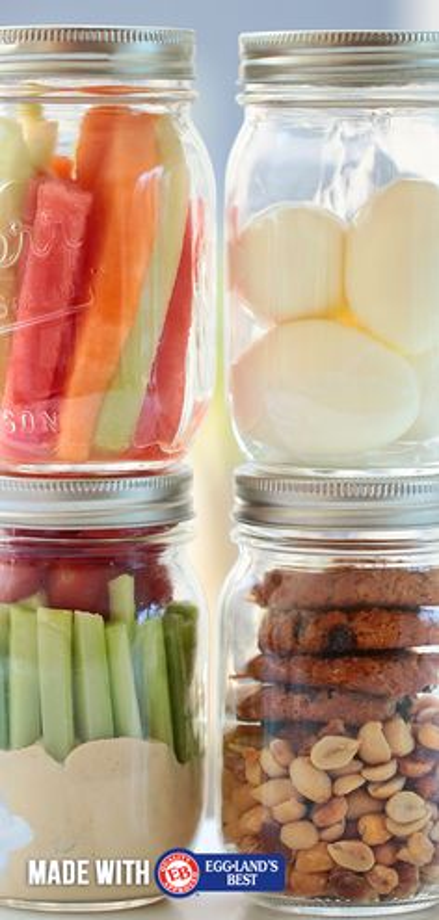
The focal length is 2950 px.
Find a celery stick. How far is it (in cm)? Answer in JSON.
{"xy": [56, 681], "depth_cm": 84.7}
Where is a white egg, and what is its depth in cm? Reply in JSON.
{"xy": [322, 393], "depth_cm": 84.6}
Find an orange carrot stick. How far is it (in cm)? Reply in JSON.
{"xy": [110, 261], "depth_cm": 84.4}
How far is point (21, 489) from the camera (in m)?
0.852
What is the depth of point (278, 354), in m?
0.855
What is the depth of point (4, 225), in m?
0.843
